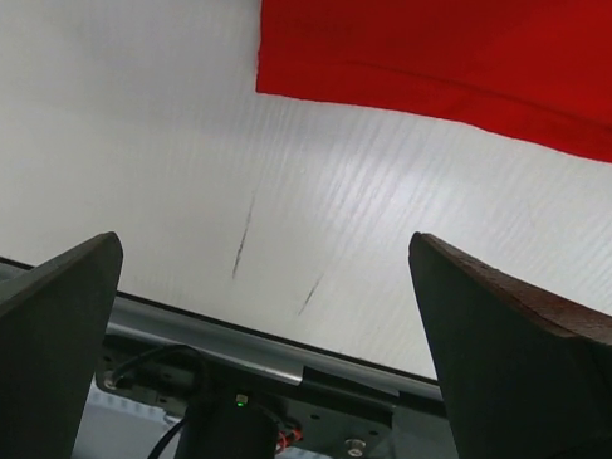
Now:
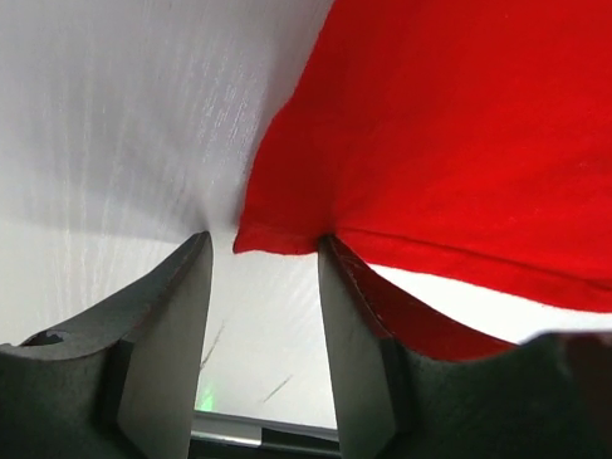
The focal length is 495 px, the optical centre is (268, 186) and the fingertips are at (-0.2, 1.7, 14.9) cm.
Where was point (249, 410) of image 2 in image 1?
[287, 326]
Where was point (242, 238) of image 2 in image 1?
[260, 72]
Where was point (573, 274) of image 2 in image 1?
[590, 118]
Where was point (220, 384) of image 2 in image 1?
[256, 287]
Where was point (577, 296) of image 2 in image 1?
[595, 143]
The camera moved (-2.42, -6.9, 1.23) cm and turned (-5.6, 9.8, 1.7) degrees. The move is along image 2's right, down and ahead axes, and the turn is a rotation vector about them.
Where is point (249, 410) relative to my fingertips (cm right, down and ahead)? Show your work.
Same point in image 1: (287, 326)
Lens distortion: small
Corrected for the turn = (287, 326) rotated by (5.6, -9.8, -1.7) degrees = (206, 276)
Shift in y = 276 - 410 = -134 px
Pixels from centre = 276 - 186 = 90 px
Depth = (focal length * move down - pixels from centre * move ahead) / shift = (495 * (-6.9) - 90 * 1.23) / (-134) = (-3415.5 - 110.7) / (-134) = -3526.2 / (-134) = 26.3 cm
Right of the camera = (x - centre x) * depth / focal length = (249 - 268) * 26.3 / 495 = -1.0 cm
Down from the camera = (y - centre y) * depth / focal length = (410 - 186) * 26.3 / 495 = 11.9 cm
Offset = (right, down, depth) - fingertips = (-1.0, 11.9, 26.3) - (-0.2, 1.7, 14.9) = (-0.8, 10.2, 11.4) cm
Would closing now pinch that exact spot? no
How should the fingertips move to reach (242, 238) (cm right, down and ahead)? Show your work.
Same point in image 1: (260, 72)
Lens distortion: small
Corrected for the turn = (260, 72) rotated by (5.6, -9.8, -1.7) degrees = (168, 19)
Shift in y = 19 - 238 = -219 px
Pixels from centre = 19 - 186 = -167 px
Depth = (focal length * move down - pixels from centre * move ahead) / shift = (495 * (-6.9) - (-167) * 1.23) / (-219) = (-3415.5 - (-205.41)) / (-219) = -3210.09 / (-219) = 14.7 cm
Right of the camera = (x - centre x) * depth / focal length = (242 - 268) * 14.7 / 495 = -0.8 cm
Down from the camera = (y - centre y) * depth / focal length = (238 - 186) * 14.7 / 495 = 1.5 cm
Offset = (right, down, depth) - fingertips = (-0.8, 1.5, 14.7) - (-0.2, 1.7, 14.9) = (-0.6, -0.2, -0.2) cm
Would closing now pinch that exact spot? yes
